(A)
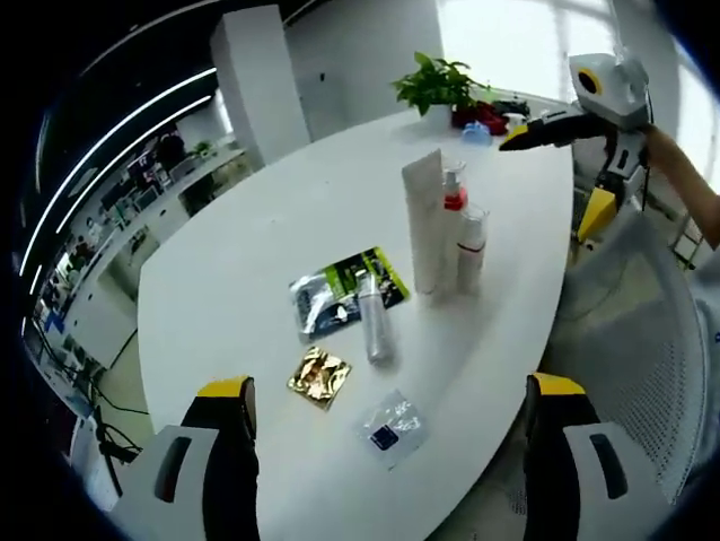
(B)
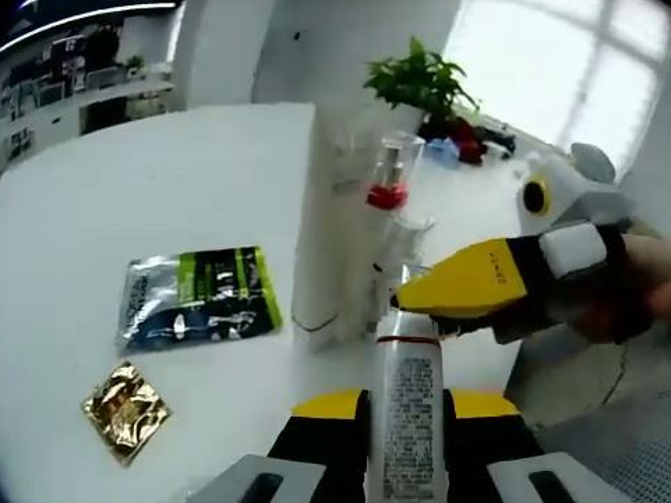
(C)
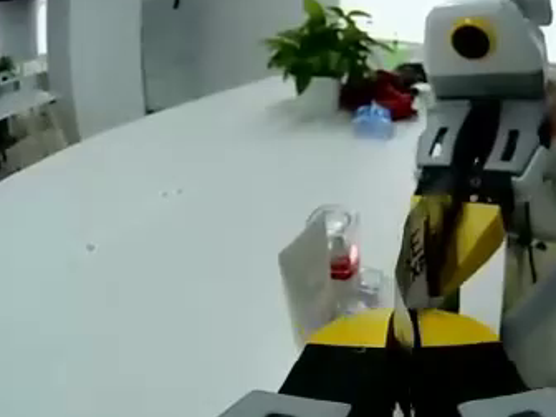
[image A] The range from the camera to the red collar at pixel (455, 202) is 226mm.
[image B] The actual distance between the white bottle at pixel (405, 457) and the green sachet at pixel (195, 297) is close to 233mm.
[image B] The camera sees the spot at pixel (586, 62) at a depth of 1207mm.
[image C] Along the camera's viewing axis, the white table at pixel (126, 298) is 438mm out.
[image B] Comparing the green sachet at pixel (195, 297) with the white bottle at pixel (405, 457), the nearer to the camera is the white bottle.
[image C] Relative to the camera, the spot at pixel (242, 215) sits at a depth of 600mm.
